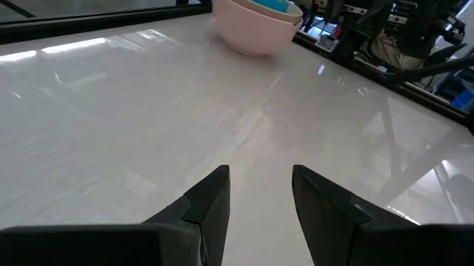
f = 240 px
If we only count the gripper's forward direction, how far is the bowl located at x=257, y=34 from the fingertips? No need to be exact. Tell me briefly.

About 410 mm.

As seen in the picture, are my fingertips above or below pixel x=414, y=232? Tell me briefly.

The fingertips appear above pixel x=414, y=232 in the picture.

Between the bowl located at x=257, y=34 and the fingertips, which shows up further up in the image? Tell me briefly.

In the image, the bowl located at x=257, y=34 appears further up.

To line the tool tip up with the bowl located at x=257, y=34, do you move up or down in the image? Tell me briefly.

Up, as the camera sees it.

